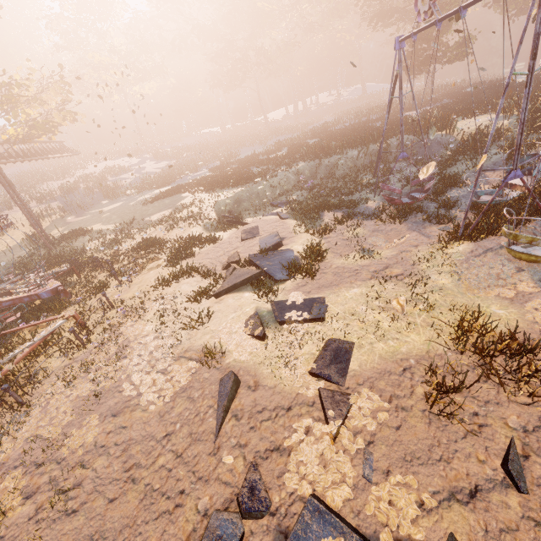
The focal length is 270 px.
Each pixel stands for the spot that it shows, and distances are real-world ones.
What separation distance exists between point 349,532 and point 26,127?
3566 cm

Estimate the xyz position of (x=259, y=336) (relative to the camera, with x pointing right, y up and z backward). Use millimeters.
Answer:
(-273, -1695, -7000)

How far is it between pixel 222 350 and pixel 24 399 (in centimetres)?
522

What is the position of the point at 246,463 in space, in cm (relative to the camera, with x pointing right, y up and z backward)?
(-41, -332, -466)

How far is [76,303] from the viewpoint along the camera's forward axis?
11.6 metres

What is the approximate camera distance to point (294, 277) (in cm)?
922

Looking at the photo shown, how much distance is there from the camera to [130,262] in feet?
46.3

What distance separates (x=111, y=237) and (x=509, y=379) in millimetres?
22056

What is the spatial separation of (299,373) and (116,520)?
394cm

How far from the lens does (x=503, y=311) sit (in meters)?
6.07

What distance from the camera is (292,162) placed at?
75.4 feet

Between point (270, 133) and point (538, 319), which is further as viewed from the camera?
point (270, 133)

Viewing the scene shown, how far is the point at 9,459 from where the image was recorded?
5621 millimetres

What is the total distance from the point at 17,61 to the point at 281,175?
8772 cm

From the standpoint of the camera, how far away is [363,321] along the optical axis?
675cm

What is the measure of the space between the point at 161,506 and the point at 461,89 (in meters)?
47.4

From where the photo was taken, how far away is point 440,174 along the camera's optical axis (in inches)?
525

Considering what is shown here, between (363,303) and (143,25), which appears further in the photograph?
(143,25)

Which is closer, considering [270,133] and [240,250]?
[240,250]

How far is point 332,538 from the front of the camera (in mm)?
3461

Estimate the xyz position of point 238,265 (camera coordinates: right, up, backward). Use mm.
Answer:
(-1269, 186, -10828)

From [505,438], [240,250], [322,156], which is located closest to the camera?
[505,438]

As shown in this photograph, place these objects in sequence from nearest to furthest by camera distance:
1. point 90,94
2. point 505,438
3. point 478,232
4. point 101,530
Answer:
point 505,438, point 101,530, point 478,232, point 90,94
